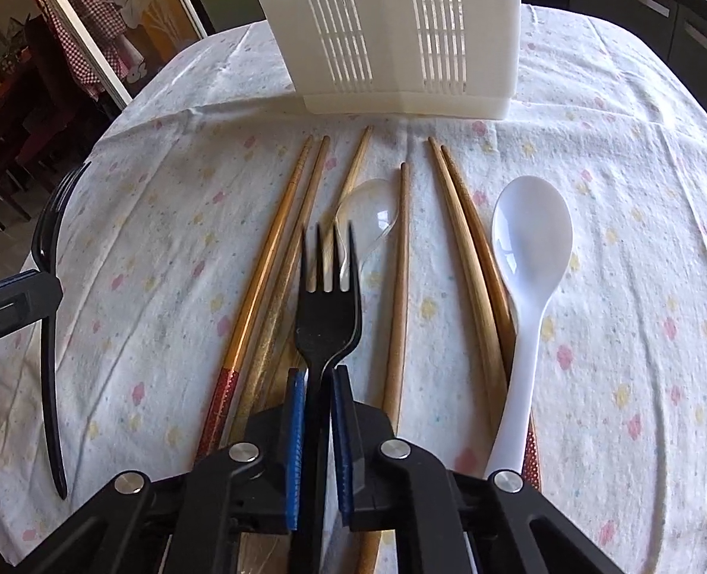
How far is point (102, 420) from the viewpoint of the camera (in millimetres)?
141

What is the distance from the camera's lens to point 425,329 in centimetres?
13.9

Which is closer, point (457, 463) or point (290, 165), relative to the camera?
point (457, 463)

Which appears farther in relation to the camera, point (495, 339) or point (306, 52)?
point (306, 52)

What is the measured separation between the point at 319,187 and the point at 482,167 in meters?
0.086

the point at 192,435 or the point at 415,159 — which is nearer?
the point at 192,435

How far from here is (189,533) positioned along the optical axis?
1.93 inches

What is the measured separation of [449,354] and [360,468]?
0.228ft

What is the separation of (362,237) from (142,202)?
0.159m

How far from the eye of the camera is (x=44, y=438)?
13.8 cm

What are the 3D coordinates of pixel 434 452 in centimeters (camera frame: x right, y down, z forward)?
(2.9, 5.7, 11.6)

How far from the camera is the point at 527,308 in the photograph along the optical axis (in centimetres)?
13.0

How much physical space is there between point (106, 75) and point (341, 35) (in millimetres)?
1014

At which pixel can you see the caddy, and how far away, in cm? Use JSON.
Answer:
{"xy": [392, 3], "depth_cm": 14.0}

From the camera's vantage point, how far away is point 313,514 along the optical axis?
8.0 cm

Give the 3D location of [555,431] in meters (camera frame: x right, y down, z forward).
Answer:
(0.075, 0.051, 0.111)

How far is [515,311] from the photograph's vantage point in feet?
0.440

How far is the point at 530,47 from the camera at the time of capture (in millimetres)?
237
